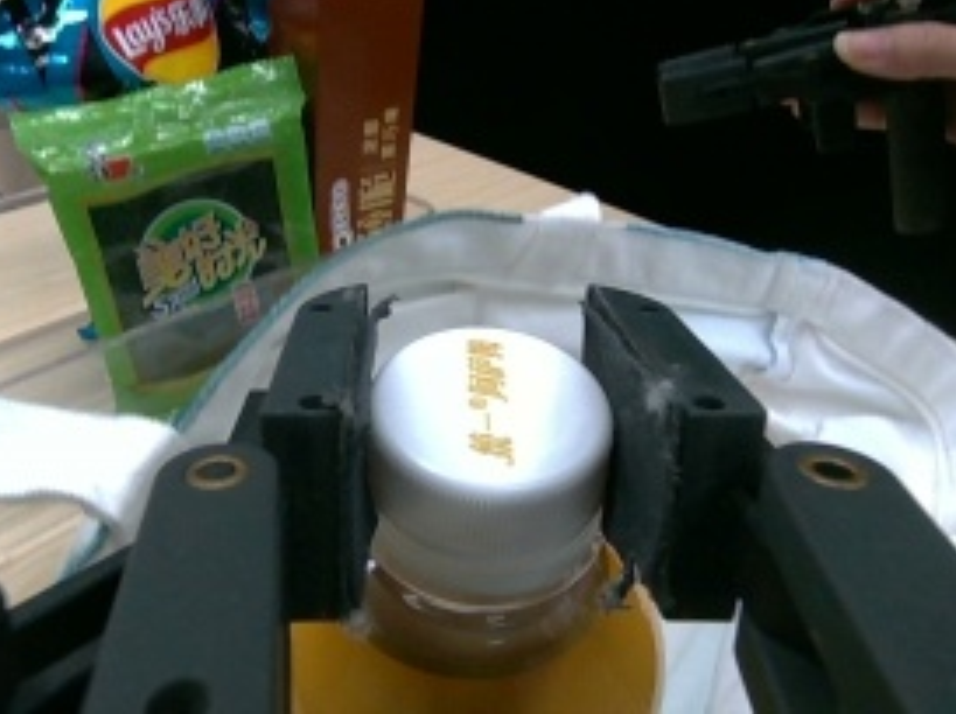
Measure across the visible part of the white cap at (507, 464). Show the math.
Real span ≈ 2.6 cm
Opposite edges: (373, 459), (604, 469)
Apparent span = √((604 − 373)² + (469 − 459)²) = 231 px
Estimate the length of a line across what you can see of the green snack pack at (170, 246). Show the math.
Real span ≈ 10.3 cm
Opposite edges: (74, 268), (310, 216)
Apparent span = √((310 − 74)² + (268 − 216)²) = 242 px
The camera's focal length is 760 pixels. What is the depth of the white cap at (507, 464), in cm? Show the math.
Depth = focal length × real span / apparent span = 760 × 2.6 / 231 = 8.6 cm
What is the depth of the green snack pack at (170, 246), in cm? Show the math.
Depth = focal length × real span / apparent span = 760 × 10.3 / 242 = 32.3 cm
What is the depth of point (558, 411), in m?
0.092
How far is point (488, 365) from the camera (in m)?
0.100
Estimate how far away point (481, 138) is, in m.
1.477
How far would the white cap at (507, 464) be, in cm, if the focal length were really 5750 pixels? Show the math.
Depth = focal length × real span / apparent span = 5750 × 2.6 / 231 = 64.7 cm
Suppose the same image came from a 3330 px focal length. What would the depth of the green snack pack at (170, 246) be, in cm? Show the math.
Depth = focal length × real span / apparent span = 3330 × 10.3 / 242 = 141.7 cm
